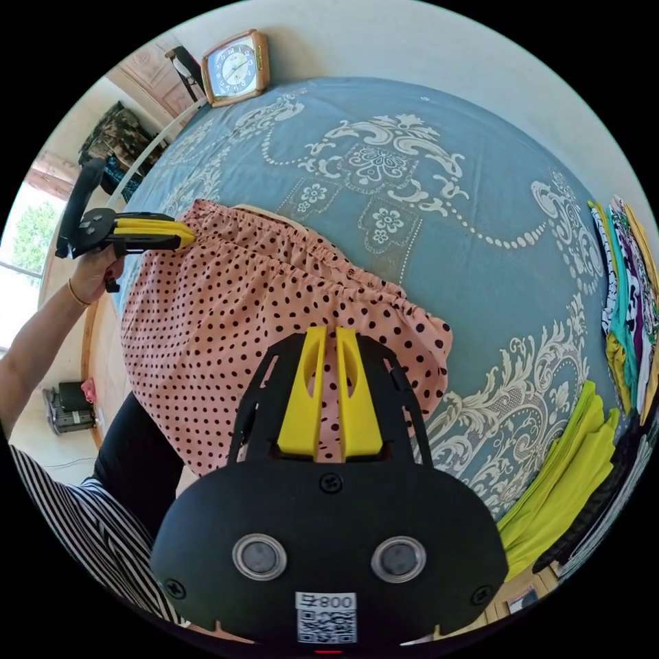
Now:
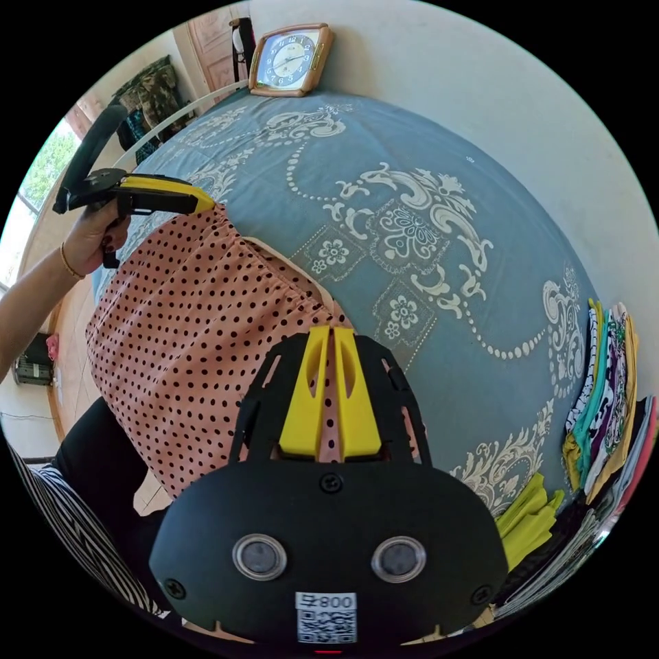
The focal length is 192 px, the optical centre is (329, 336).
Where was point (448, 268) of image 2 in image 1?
[423, 180]
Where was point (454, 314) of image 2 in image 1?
[439, 214]
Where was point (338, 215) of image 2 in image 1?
[311, 167]
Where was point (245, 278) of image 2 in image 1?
moved
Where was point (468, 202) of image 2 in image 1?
[430, 129]
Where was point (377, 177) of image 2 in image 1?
[339, 132]
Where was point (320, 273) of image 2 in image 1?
[305, 211]
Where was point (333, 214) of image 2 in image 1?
[308, 168]
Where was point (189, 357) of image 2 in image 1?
moved
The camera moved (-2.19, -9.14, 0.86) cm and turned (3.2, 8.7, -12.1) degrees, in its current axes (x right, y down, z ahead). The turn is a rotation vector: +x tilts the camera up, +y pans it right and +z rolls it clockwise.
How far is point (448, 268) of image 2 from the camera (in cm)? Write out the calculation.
Same point in image 1: (423, 180)
Lens distortion: too large to triangulate
Estimated depth ≈ 23.4 cm
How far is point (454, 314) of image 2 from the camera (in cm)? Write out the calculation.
Same point in image 1: (439, 214)
Lens distortion: too large to triangulate
Estimated depth ≈ 22.3 cm
